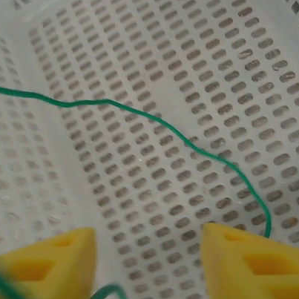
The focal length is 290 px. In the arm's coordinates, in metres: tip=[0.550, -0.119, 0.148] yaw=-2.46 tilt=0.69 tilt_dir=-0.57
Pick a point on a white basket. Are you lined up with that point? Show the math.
White basket: pixel (292, 41)
Spot straight below the gripper: (189, 212)
Error right in the image ≈ 0.077 m
Error up in the image ≈ 0.112 m
Image right, in the arm's axes = (cos(yaw), sin(yaw)) = (cos(-2.46), sin(-2.46)) = (-0.777, -0.630)
Image up, in the arm's axes = (-sin(yaw), cos(yaw)) = (0.630, -0.777)
Move = error right × image right + error up × image up = 0.077 × (-0.777, -0.630) + 0.112 × (0.630, -0.777) = (0.011, -0.136) m
Goal = tip + move = (0.550, -0.119) + (0.011, -0.136) = (0.561, -0.255) m
Length of the move = √(0.011² + (-0.136)²) = 0.136 m
Lined up (within 0.02 m)? 0.136 ≥ 0.02, so no
